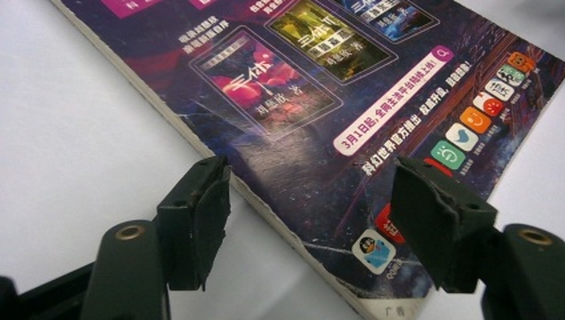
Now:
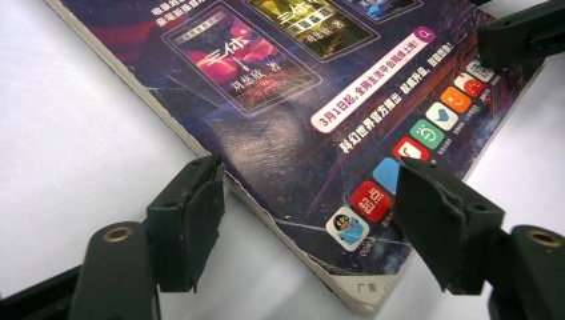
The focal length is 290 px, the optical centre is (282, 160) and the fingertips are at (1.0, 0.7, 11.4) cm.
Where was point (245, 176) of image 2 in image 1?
[273, 200]
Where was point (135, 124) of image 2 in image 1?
[166, 150]
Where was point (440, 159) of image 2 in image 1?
[463, 179]
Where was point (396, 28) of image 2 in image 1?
[414, 48]
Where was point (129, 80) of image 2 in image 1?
[160, 107]
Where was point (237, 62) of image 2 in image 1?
[261, 86]
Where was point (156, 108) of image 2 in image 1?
[186, 134]
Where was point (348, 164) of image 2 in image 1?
[371, 186]
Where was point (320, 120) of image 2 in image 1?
[342, 143]
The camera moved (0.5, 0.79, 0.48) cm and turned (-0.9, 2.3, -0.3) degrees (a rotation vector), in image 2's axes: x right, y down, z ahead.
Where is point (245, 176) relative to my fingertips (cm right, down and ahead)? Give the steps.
Same point in image 1: (273, 200)
Lens distortion: small
Corrected for the turn = (273, 200) rotated by (0.9, -2.3, 0.3) degrees = (261, 195)
Disparity in y = 195 - 176 = 19 px
Pixels from centre = 195 - 160 = 35 px
Depth = (focal length * move down - pixels from centre * move ahead) / disparity = (290 * 0.79 - 35 * 0.48) / 19 = (229.1 - 16.8) / 19 = 212.3 / 19 = 11.2 cm
Right of the camera = (x - centre x) * depth / focal length = (245 - 282) * 11.2 / 290 = -1.4 cm
Down from the camera = (y - centre y) * depth / focal length = (176 - 160) * 11.2 / 290 = 0.6 cm
Offset = (right, down, depth) - fingertips = (-1.4, 0.6, 11.2) - (1.0, 0.7, 11.4) = (-2.4, -0.1, -0.2) cm
Between the fingers? maybe
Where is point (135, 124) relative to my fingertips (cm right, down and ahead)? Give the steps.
Same point in image 1: (166, 150)
Lens distortion: small
Corrected for the turn = (166, 150) rotated by (0.9, -2.3, 0.3) degrees = (152, 145)
Disparity in y = 145 - 124 = 21 px
Pixels from centre = 145 - 160 = -15 px
Depth = (focal length * move down - pixels from centre * move ahead) / disparity = (290 * 0.79 - (-15) * 0.48) / 21 = (229.1 - (-7.2)) / 21 = 236.3 / 21 = 11.3 cm
Right of the camera = (x - centre x) * depth / focal length = (135 - 282) * 11.3 / 290 = -5.7 cm
Down from the camera = (y - centre y) * depth / focal length = (124 - 160) * 11.3 / 290 = -1.4 cm
Offset = (right, down, depth) - fingertips = (-5.7, -1.4, 11.3) - (1.0, 0.7, 11.4) = (-6.7, -2.1, -0.1) cm
Between the fingers? no
